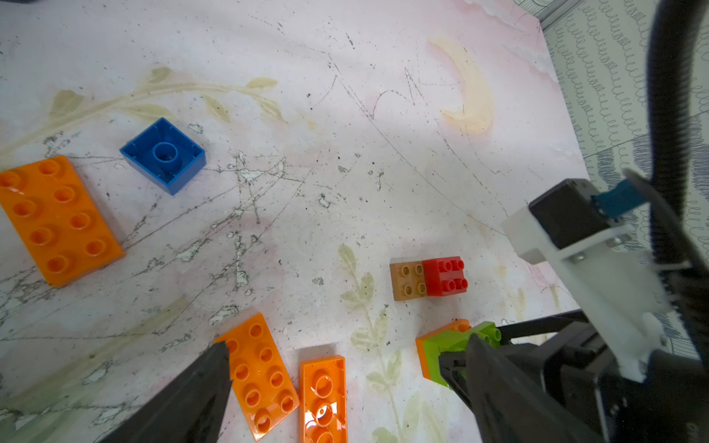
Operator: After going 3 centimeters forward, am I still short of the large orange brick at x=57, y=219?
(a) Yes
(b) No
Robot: a
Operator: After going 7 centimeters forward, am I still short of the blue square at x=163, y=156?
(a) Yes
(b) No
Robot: a
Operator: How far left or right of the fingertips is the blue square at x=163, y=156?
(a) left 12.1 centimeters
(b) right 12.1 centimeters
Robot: a
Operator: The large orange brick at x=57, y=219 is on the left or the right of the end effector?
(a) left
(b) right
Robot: a
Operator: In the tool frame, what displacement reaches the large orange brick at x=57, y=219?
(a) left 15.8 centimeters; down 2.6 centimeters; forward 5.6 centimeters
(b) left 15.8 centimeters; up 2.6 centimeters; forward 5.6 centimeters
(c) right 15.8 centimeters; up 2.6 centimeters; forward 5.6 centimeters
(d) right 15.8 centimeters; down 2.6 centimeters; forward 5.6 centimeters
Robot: b
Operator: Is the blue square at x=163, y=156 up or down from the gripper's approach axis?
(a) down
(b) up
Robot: b
